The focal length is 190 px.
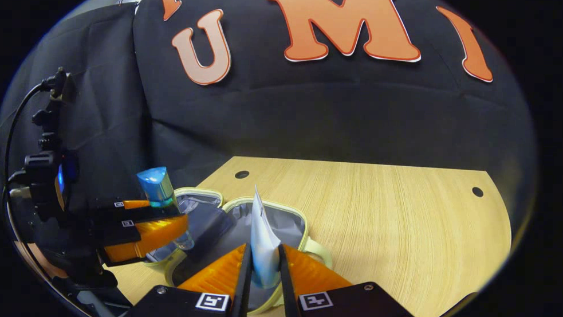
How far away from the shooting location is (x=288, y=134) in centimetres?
64.0

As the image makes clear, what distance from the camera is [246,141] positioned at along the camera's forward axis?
2.347 ft

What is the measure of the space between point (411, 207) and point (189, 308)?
509 millimetres

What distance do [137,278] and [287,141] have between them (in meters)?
0.663

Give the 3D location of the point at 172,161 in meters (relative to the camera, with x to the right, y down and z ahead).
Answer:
(-0.573, 0.007, 0.887)

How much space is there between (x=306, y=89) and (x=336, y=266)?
50.6cm

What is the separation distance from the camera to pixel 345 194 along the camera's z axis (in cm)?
48.9

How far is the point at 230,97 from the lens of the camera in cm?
60.2

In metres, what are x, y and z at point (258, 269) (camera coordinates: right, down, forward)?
(-0.015, 0.094, 0.118)

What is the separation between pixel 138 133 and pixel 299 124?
0.736 meters

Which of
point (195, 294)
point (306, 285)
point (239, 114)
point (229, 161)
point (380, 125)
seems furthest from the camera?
point (229, 161)

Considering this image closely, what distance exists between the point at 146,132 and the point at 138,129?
0.053 meters

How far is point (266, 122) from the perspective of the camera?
2.072ft

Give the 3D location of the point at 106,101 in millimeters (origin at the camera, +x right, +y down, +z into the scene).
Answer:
(-697, -304, 491)

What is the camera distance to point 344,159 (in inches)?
24.73

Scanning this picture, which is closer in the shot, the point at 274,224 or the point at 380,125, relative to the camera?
the point at 274,224

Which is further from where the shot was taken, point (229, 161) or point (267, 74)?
point (229, 161)

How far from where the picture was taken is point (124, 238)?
124 millimetres

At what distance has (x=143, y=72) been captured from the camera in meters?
0.618

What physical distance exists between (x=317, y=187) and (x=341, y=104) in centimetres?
28.3

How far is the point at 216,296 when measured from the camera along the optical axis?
2.39 inches

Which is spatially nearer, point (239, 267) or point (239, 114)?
point (239, 267)

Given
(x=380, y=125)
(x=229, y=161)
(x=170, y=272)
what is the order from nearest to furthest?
(x=170, y=272)
(x=380, y=125)
(x=229, y=161)
